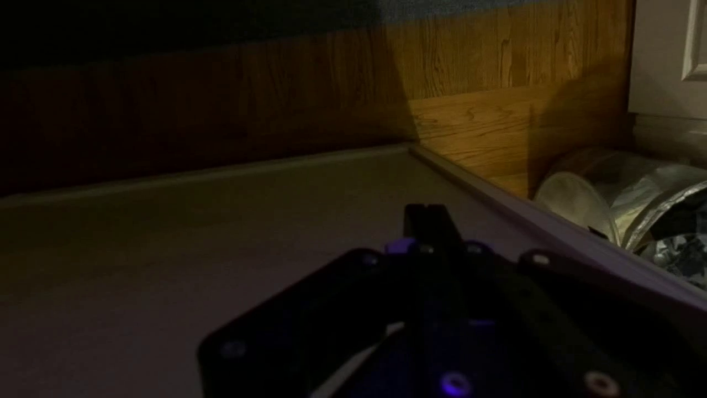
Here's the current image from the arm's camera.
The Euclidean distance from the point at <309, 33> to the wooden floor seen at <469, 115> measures 61cm.
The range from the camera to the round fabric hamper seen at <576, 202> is 125cm.
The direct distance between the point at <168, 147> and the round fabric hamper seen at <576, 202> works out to 133cm.
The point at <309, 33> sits 131cm from the camera.
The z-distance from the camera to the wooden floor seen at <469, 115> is 144cm.
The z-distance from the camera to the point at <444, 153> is 147cm.
